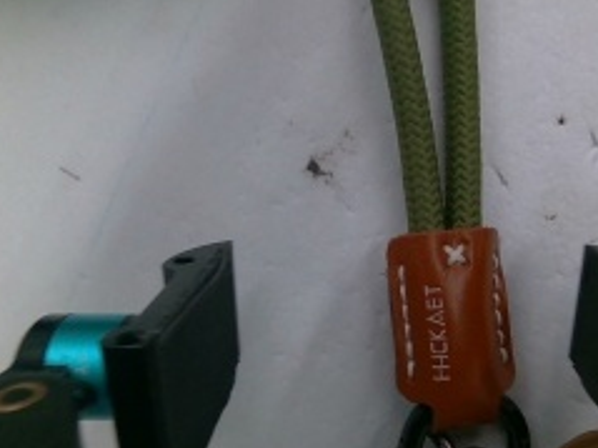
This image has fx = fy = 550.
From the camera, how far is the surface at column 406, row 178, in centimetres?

10.6 cm

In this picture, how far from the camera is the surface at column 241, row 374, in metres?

0.121 m

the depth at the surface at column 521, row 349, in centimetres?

10.9 cm

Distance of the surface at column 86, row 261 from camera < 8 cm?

nope

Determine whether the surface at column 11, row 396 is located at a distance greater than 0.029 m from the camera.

yep

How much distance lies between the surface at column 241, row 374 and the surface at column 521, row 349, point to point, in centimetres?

6.1 cm

